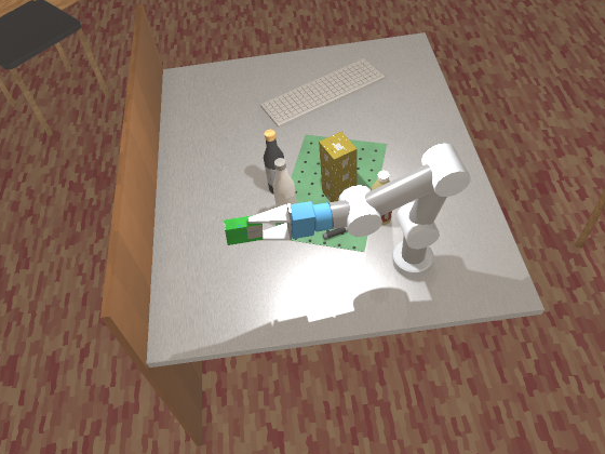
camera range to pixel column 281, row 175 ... 5.0 feet
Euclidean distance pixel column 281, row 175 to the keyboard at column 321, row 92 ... 1.9 feet
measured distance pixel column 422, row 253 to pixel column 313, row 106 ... 2.4 feet
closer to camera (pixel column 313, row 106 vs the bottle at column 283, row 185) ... the bottle at column 283, row 185
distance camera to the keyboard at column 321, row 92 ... 6.5 feet
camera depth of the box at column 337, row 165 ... 5.0 feet
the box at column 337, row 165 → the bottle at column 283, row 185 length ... 0.5 feet
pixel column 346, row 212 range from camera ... 4.2 feet
